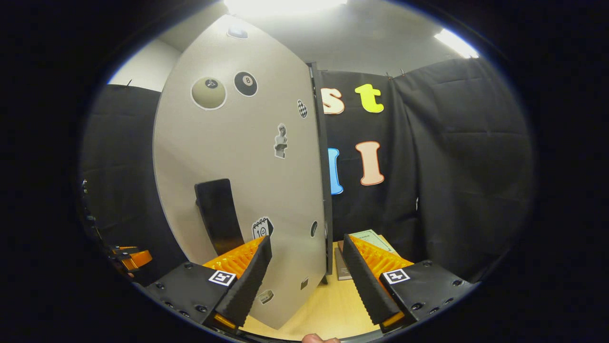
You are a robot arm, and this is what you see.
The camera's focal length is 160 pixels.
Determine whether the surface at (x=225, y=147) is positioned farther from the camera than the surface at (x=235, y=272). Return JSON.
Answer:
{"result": true}
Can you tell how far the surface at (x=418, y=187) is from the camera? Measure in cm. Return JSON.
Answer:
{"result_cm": 76.3}
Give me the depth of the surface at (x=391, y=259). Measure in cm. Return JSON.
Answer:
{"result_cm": 8.5}
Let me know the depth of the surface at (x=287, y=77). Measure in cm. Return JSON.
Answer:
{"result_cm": 25.5}
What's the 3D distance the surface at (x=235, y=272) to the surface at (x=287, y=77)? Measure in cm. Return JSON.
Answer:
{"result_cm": 35.4}
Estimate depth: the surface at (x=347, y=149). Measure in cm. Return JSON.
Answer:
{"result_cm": 90.7}
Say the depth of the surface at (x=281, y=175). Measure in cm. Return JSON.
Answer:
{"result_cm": 24.1}
